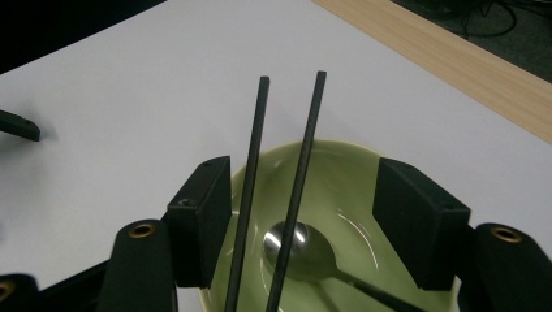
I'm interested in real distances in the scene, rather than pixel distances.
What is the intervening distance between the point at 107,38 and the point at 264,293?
353 mm

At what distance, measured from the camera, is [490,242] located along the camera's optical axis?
0.062 metres

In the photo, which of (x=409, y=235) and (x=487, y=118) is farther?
(x=487, y=118)

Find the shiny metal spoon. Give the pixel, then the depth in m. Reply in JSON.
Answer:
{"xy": [296, 242], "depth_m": 0.182}

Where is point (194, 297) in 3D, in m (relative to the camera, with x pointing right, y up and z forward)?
(-0.055, -0.097, 0.193)

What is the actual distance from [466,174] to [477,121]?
0.189 ft

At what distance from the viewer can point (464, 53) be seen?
0.319 meters

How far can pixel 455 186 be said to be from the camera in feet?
0.717

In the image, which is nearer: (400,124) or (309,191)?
(309,191)

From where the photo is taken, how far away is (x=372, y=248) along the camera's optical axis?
0.182 m

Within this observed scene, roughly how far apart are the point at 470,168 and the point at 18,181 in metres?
0.387

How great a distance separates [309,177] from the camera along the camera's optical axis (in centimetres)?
18.5

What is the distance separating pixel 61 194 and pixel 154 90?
0.129 m

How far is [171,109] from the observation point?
11.02 inches

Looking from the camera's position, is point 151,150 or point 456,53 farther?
point 456,53

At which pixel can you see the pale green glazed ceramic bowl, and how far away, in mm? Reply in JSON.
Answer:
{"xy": [339, 189], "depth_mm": 185}

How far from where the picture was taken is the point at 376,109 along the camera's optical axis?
0.859 ft

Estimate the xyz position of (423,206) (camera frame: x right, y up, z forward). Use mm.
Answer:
(39, -13, 75)

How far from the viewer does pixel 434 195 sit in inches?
2.94
